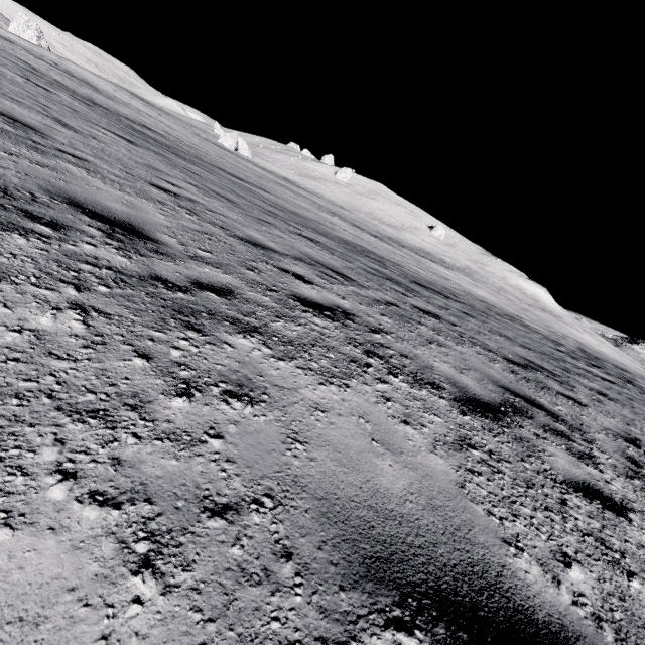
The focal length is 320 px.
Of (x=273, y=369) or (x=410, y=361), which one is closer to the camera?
(x=273, y=369)

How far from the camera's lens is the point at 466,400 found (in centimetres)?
349

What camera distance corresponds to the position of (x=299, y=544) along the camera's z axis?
1.23 meters

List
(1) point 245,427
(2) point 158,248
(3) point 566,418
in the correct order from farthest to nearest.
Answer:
(3) point 566,418 → (2) point 158,248 → (1) point 245,427

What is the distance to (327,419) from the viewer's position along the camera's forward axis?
6.62 ft

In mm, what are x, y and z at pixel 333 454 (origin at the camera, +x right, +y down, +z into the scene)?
(58, 720, 1767)

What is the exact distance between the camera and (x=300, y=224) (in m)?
11.7

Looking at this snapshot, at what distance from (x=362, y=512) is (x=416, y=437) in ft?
3.17

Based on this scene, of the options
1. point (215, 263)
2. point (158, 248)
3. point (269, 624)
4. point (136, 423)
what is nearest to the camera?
point (269, 624)

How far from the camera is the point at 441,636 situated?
3.85 ft

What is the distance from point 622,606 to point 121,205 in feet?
18.1

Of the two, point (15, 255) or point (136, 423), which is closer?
point (136, 423)

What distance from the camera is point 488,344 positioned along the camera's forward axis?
741 centimetres

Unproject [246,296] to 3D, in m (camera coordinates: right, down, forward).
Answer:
(-0.75, -0.25, 3.20)

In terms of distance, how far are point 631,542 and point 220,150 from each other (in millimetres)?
42276

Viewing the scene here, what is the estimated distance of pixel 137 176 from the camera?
19.2 feet

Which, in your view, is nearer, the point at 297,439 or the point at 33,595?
the point at 33,595

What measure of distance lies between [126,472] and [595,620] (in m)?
2.29

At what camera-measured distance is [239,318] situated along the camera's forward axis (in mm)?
2689

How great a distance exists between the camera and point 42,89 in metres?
11.3

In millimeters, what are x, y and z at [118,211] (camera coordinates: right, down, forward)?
(-2329, -1271, 3680)

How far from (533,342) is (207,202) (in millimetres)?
12877

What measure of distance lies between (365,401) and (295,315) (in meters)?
1.29
